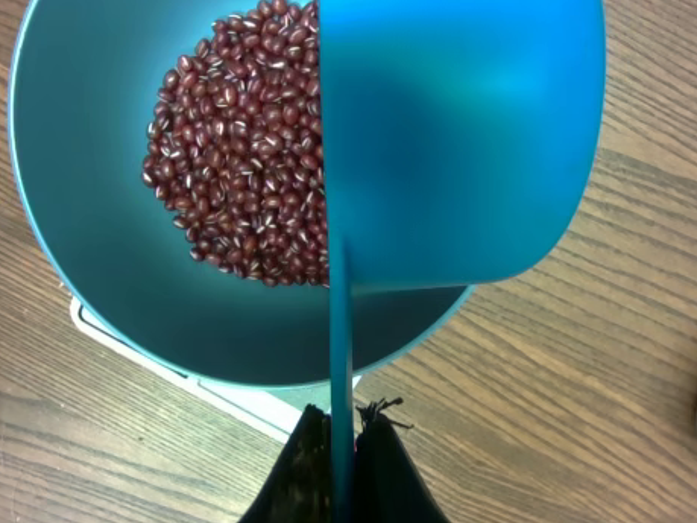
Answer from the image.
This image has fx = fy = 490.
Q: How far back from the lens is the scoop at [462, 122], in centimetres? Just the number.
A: 9.3
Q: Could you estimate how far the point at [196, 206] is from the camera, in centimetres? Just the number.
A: 20.9
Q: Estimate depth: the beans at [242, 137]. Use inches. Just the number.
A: 7.9
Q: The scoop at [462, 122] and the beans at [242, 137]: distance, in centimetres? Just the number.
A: 12.7
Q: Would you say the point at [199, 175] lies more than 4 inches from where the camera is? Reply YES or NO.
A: YES
